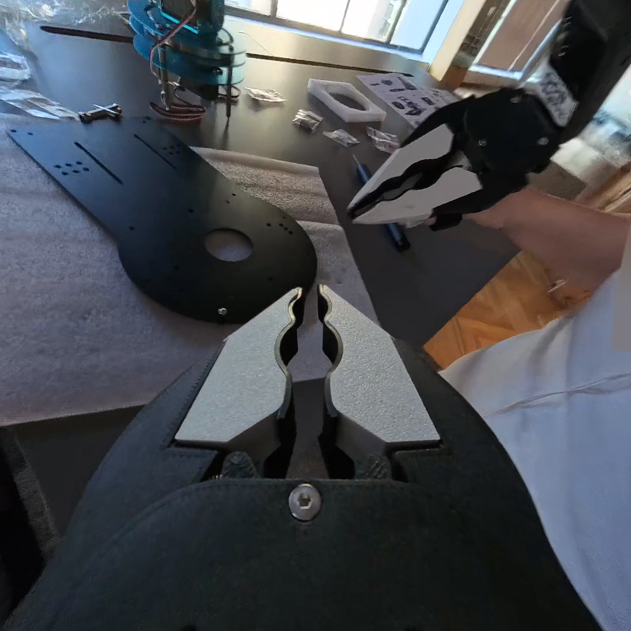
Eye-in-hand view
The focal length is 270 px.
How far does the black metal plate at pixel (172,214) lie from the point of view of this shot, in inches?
9.1 inches
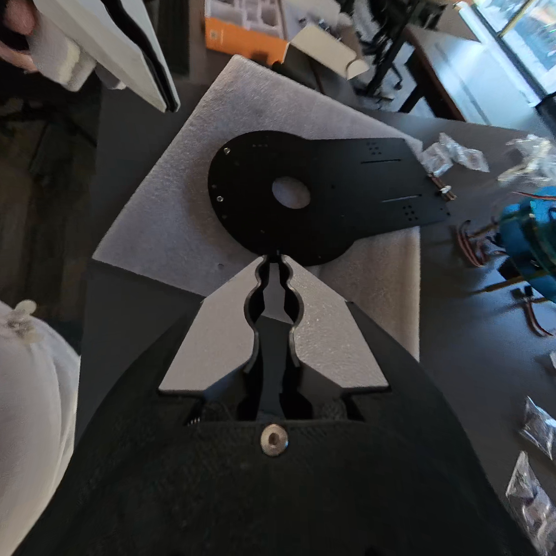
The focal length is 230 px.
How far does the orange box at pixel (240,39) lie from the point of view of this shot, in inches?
32.5 inches
